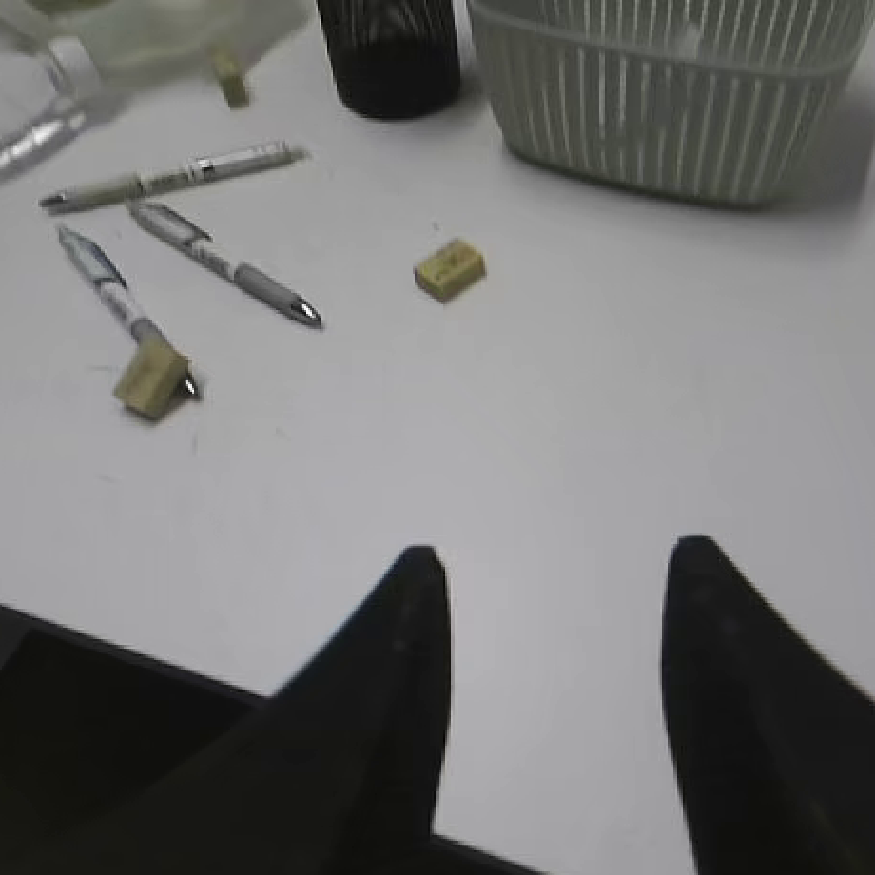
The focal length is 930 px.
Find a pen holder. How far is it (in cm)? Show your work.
Location: (394, 56)
Edges: (330, 59), (457, 59)
Span in the image = 457 − 330 = 127 px
Physical span ≈ 7.4 cm
Depth = focal length × physical span / span in the image = 930 × 7.4 / 127 = 54.2 cm
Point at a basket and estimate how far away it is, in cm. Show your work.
Location: (693, 99)
Edges: (491, 102), (832, 102)
Span in the image = 832 − 491 = 341 px
Physical span ≈ 17.9 cm
Depth = focal length × physical span / span in the image = 930 × 17.9 / 341 = 48.8 cm
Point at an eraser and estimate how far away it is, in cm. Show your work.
Location: (457, 265)
Edges: (425, 288), (478, 251)
Span in the image = √((478 − 425)² + (288 − 251)²) = 65 px
Physical span ≈ 3.4 cm
Depth = focal length × physical span / span in the image = 930 × 3.4 / 65 = 48.6 cm
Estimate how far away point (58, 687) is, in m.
1.05
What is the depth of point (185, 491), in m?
0.41
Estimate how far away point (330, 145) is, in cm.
54.9
